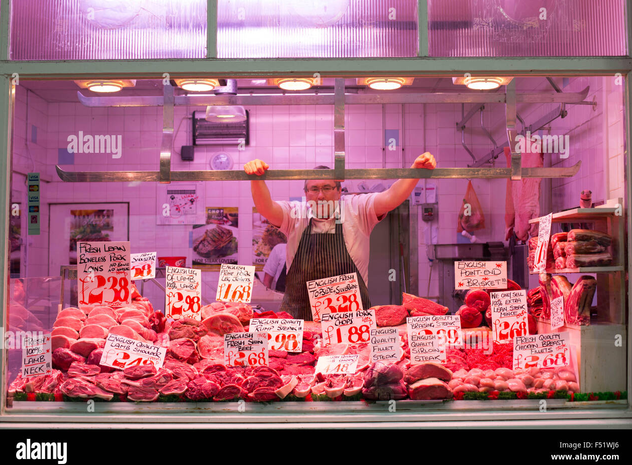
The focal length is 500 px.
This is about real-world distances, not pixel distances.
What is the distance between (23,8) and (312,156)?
2.08 m

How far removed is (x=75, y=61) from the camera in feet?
9.43

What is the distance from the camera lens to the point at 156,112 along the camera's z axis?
3.43m

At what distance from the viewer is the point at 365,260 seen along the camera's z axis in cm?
368

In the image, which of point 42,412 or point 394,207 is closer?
point 42,412

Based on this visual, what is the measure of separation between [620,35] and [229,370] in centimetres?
297

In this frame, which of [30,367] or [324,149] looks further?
[324,149]

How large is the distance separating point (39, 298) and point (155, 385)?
3.55 ft

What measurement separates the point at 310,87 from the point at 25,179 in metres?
1.81

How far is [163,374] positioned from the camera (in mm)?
2846

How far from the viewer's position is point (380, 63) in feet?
9.41

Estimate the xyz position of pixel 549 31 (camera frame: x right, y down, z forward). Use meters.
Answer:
(1.36, -1.17, 2.90)

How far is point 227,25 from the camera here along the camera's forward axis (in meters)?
2.90

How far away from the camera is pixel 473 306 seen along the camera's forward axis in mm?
3486

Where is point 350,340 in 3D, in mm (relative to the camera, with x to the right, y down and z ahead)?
(227, 713, 3296)

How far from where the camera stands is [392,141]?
3.83 meters

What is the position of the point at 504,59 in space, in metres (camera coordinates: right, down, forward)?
(1.08, -0.99, 2.86)

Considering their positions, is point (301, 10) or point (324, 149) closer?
point (301, 10)

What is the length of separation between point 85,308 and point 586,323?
10.5 ft

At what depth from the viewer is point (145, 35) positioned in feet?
9.54

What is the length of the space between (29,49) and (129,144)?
0.82 metres
